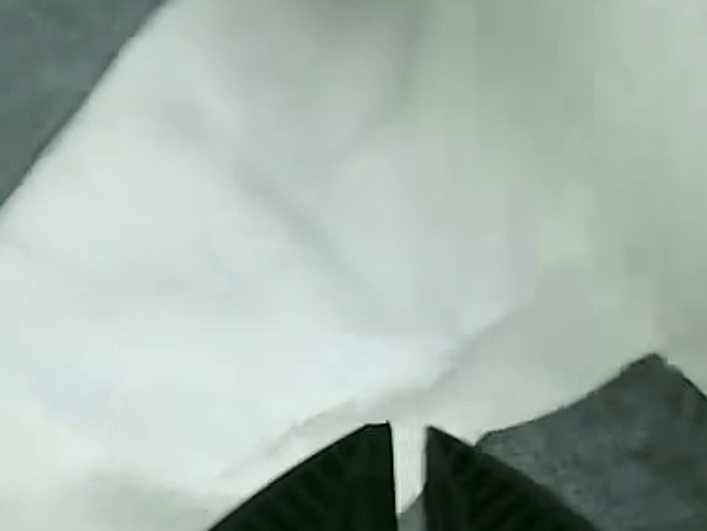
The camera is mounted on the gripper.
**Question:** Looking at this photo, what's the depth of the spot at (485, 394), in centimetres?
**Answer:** The depth is 22.5 centimetres.

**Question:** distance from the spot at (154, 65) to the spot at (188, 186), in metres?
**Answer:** I'd say 0.031 metres.

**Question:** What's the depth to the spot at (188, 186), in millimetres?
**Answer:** Estimated at 228 millimetres.

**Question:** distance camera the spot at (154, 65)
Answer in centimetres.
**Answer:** Depth: 22.4 centimetres.

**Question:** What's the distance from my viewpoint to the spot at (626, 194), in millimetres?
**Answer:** 207 millimetres, roughly.

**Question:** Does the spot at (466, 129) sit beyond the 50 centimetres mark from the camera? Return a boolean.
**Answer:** false

